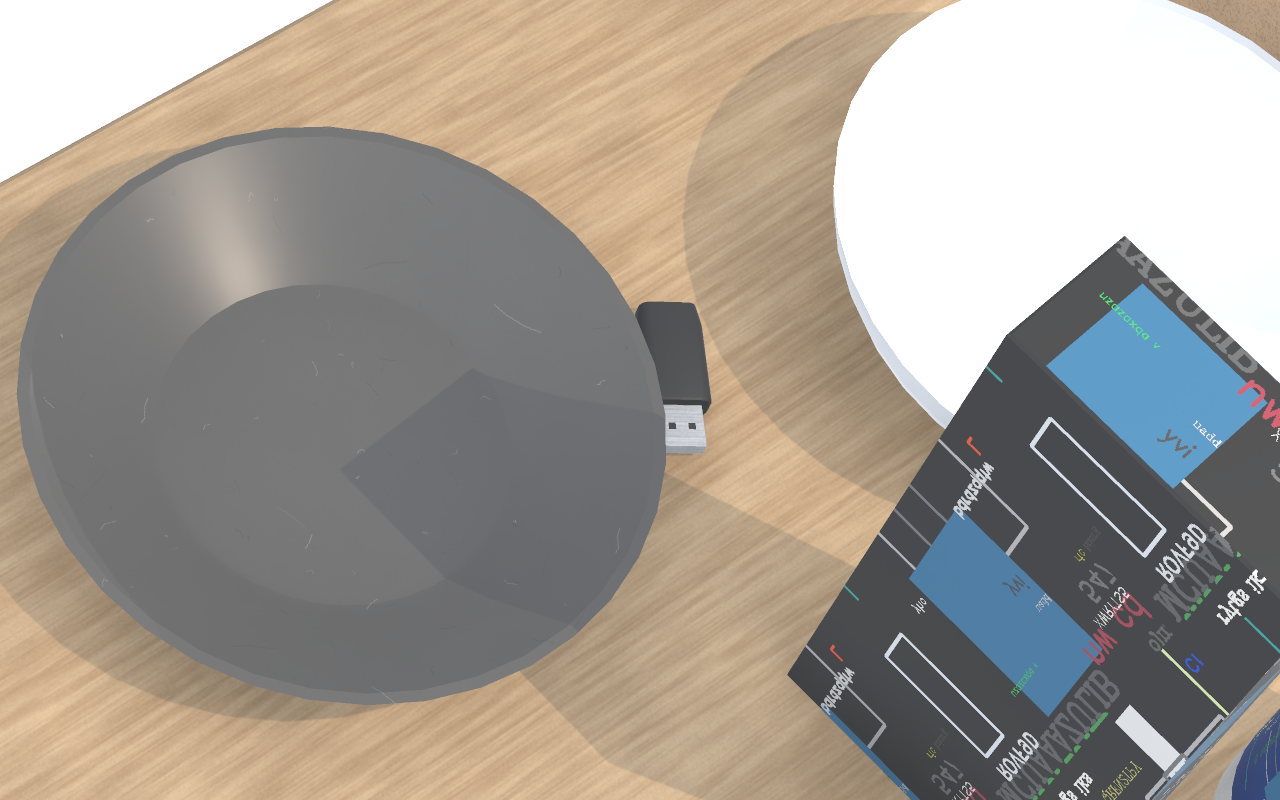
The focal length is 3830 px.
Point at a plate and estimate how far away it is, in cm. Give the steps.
Pixel: (341, 415)
Edge pixels: (25, 329), (658, 502)
Size in the image = √((658 − 25)² + (502 − 329)²) = 656 px
Physical size ≈ 16.1 cm
Depth = focal length × physical size ÷ size in the image = 3830 × 16.1 ÷ 656 = 94.0 cm
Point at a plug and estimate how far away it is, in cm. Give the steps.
Pixel: (678, 370)
Edge pixels: (659, 381), (707, 370)
Size in the image = √((707 − 659)² + (381 − 370)²) = 49 px
Physical size ≈ 1.3 cm
Depth = focal length × physical size ÷ size in the image = 3830 × 1.3 ÷ 49 = 101.6 cm
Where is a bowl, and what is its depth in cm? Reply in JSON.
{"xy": [1054, 176], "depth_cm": 105.2}
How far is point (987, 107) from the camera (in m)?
1.04
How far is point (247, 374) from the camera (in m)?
0.96
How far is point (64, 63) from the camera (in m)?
1.75
